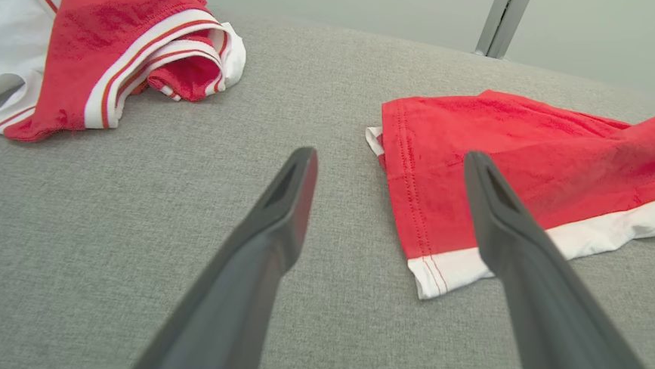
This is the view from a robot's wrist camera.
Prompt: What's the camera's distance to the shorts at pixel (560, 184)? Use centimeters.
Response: 22.8

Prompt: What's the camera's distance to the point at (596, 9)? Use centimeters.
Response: 69.6

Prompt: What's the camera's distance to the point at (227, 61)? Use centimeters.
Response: 32.2

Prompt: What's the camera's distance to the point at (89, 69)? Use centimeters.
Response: 27.8

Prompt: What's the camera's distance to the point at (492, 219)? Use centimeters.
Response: 7.9

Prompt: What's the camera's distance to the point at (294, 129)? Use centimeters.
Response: 29.6

